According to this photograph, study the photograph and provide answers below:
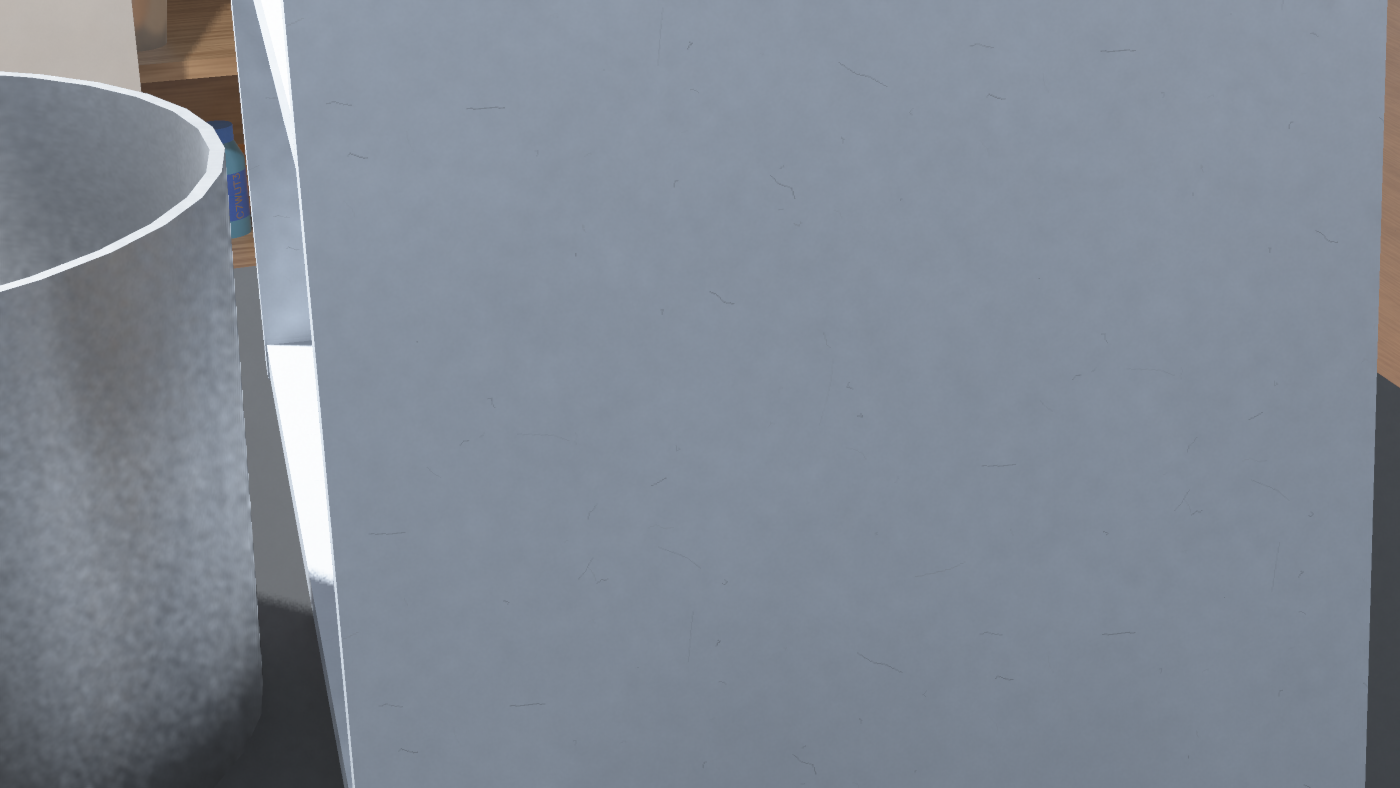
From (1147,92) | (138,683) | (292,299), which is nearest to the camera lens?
(1147,92)

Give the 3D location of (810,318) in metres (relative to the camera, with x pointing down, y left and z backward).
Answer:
(-0.013, -0.019, -0.539)

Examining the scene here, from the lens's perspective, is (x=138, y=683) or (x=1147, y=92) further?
(x=138, y=683)

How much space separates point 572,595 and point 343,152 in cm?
8.8

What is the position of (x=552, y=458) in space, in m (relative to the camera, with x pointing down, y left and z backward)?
(0.011, 0.025, -0.539)

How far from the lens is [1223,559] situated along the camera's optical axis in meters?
0.569

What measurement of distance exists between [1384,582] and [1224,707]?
0.402 feet

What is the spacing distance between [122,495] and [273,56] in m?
0.085

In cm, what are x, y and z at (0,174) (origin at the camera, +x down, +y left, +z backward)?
(-4.8, 15.4, -70.2)

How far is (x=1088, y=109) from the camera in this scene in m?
0.536

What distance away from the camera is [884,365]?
544 mm

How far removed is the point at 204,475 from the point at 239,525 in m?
0.026

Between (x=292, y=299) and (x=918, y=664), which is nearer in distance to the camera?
(x=918, y=664)

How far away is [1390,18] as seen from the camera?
4037 mm

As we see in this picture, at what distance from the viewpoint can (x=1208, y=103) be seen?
0.540 metres

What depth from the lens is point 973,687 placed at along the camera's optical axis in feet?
1.863

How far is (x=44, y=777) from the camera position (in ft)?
1.894

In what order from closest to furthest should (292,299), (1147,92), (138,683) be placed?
(1147,92), (138,683), (292,299)

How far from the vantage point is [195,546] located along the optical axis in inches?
23.76

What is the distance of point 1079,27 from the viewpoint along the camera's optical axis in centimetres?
53.1

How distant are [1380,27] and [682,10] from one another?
0.121 m

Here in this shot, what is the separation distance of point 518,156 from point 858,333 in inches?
2.63
